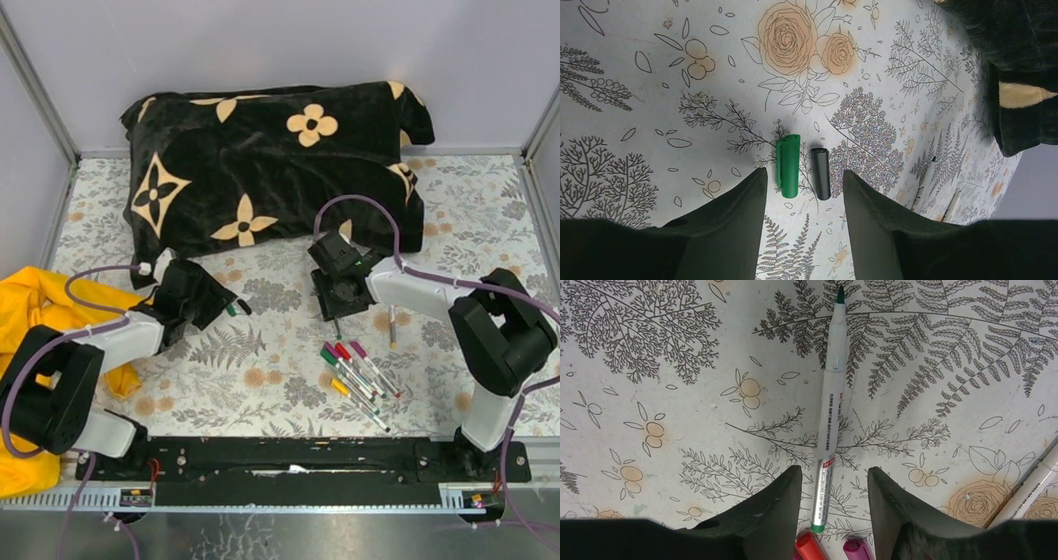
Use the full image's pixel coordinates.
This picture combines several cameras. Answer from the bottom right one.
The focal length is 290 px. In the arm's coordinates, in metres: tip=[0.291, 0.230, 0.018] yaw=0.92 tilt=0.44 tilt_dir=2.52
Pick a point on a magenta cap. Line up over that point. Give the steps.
Magenta cap: at (859, 558)
Going straight down, the gripper lands at: (835, 464)
Error right in the image ≈ 0.016 m
Error up in the image ≈ -0.070 m
Image right, in the arm's axes = (cos(yaw), sin(yaw)) = (cos(0.92), sin(0.92)) = (0.606, 0.796)
Image up, in the arm's axes = (-sin(yaw), cos(yaw)) = (-0.796, 0.606)
Move = error right × image right + error up × image up = 0.016 × (0.606, 0.796) + (-0.070) × (-0.796, 0.606) = (0.065, -0.030) m
Target = tip + move = (0.291, 0.230) + (0.065, -0.030) = (0.356, 0.200) m
Distance to move = √(0.065² + (-0.030)²) = 0.072 m
Lined up before the move (within 0.02 m)? 0.072 ≥ 0.02, so no
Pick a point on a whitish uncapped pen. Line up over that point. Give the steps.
Whitish uncapped pen: at (831, 415)
Going straight down, the gripper lands at: (835, 464)
Error right in the image ≈ -0.002 m
Error up in the image ≈ 0.029 m
Image right, in the arm's axes = (cos(yaw), sin(yaw)) = (cos(0.92), sin(0.92)) = (0.606, 0.796)
Image up, in the arm's axes = (-sin(yaw), cos(yaw)) = (-0.796, 0.606)
Move = error right × image right + error up × image up = -0.002 × (0.606, 0.796) + 0.029 × (-0.796, 0.606) = (-0.024, 0.016) m
Target = tip + move = (0.291, 0.230) + (-0.024, 0.016) = (0.267, 0.246) m
Distance to move = √((-0.024)² + 0.016²) = 0.029 m
Lined up before the move (within 0.02 m)? 0.029 ≥ 0.02, so no
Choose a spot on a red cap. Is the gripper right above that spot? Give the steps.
Red cap: at (815, 555)
Going straight down, the gripper lands at: (835, 464)
Error right in the image ≈ -0.014 m
Error up in the image ≈ -0.068 m
Image right, in the arm's axes = (cos(yaw), sin(yaw)) = (cos(0.92), sin(0.92)) = (0.606, 0.796)
Image up, in the arm's axes = (-sin(yaw), cos(yaw)) = (-0.796, 0.606)
Move = error right × image right + error up × image up = -0.014 × (0.606, 0.796) + (-0.068) × (-0.796, 0.606) = (0.046, -0.052) m
Target = tip + move = (0.291, 0.230) + (0.046, -0.052) = (0.337, 0.178) m
Distance to move = √(0.046² + (-0.052)²) = 0.069 m
Lined up (within 0.02 m)? 0.069 ≥ 0.02, so no
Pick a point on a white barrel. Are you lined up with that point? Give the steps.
White barrel: at (1048, 467)
Going straight down, the gripper lands at: (835, 464)
Error right in the image ≈ 0.119 m
Error up in the image ≈ -0.003 m
Image right, in the arm's axes = (cos(yaw), sin(yaw)) = (cos(0.92), sin(0.92)) = (0.606, 0.796)
Image up, in the arm's axes = (-sin(yaw), cos(yaw)) = (-0.796, 0.606)
Move = error right × image right + error up × image up = 0.119 × (0.606, 0.796) + (-0.003) × (-0.796, 0.606) = (0.075, 0.093) m
Target = tip + move = (0.291, 0.230) + (0.075, 0.093) = (0.366, 0.323) m
Distance to move = √(0.075² + 0.093²) = 0.119 m
Lined up (within 0.02 m)? 0.119 ≥ 0.02, so no
